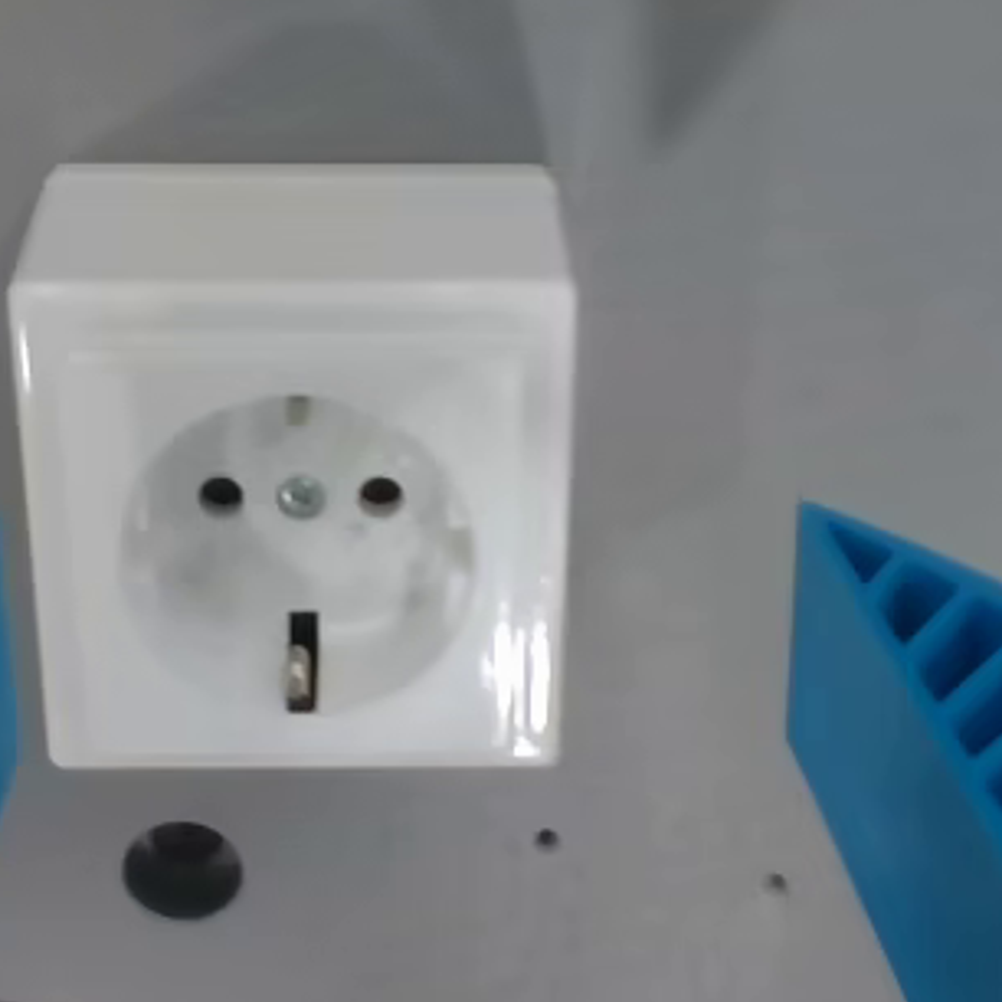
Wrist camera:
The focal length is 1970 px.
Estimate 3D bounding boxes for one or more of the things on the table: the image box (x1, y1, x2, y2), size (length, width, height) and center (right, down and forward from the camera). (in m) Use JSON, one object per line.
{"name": "white power socket", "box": [10, 167, 576, 766], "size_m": [0.060, 0.060, 0.050], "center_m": [-0.024, -0.007, 0.241]}

